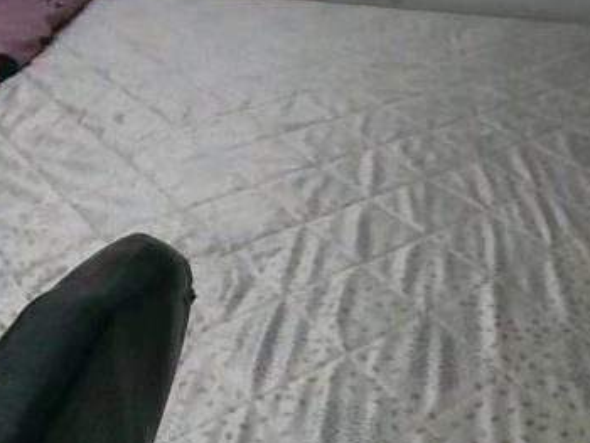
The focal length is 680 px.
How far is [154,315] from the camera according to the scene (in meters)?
0.088

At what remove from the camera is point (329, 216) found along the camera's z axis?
781mm

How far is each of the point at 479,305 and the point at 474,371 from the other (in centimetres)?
8.9

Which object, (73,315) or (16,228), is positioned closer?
(73,315)

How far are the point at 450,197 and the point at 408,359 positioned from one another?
27.4 centimetres

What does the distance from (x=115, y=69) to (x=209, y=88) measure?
0.164 metres

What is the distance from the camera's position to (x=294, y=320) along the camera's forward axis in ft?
2.101

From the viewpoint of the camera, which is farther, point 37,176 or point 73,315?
point 37,176

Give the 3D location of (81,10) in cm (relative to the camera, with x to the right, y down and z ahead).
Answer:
(-39.2, -38.9, 132.6)

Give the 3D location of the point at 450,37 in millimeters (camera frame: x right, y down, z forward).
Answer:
(284, -333, 1239)

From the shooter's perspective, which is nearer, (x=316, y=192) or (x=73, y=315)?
(x=73, y=315)

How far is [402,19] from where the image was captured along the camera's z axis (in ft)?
4.324

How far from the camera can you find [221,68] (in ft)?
3.664

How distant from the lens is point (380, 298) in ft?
2.177

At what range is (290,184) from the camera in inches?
32.86

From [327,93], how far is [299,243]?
375 mm

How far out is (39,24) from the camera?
1197 millimetres

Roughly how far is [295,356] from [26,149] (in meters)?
0.508

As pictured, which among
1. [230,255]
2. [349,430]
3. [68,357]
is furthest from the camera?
[230,255]

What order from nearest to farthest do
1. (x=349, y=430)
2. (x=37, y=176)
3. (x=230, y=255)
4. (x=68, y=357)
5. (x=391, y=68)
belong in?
(x=68, y=357) → (x=349, y=430) → (x=230, y=255) → (x=37, y=176) → (x=391, y=68)

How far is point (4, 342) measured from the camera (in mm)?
71

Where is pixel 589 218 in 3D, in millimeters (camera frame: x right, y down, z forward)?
(344, -4, 775)
